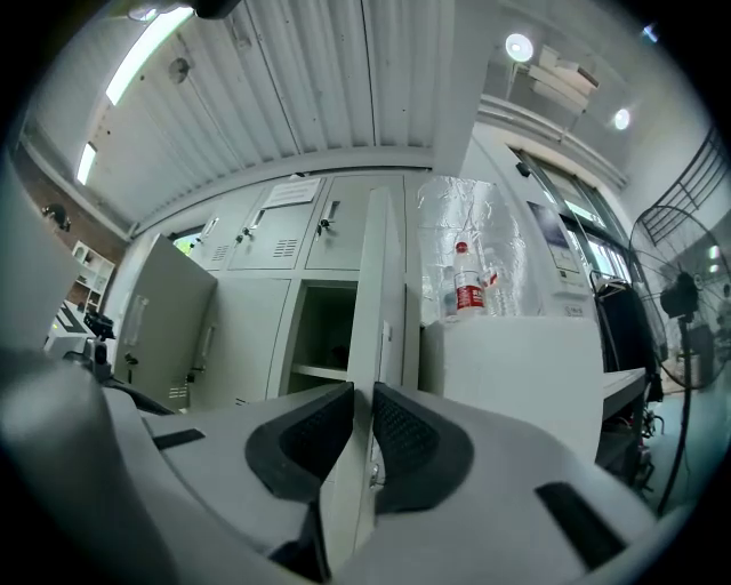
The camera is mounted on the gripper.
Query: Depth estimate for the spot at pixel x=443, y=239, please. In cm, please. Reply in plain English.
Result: From where the picture was taken, the spot at pixel x=443, y=239 is about 49 centimetres away.
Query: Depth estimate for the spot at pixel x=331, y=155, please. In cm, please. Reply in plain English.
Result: From where the picture was taken, the spot at pixel x=331, y=155 is about 128 centimetres away.
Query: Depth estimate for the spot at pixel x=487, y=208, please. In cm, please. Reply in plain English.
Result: From where the picture was taken, the spot at pixel x=487, y=208 is about 56 centimetres away.
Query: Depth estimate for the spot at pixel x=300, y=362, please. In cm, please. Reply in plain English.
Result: From where the picture was taken, the spot at pixel x=300, y=362 is about 43 centimetres away.
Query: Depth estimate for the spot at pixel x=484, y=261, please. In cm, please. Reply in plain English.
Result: From where the picture was taken, the spot at pixel x=484, y=261 is about 43 centimetres away.
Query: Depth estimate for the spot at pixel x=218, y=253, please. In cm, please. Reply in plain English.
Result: From where the picture was taken, the spot at pixel x=218, y=253 is about 51 centimetres away.
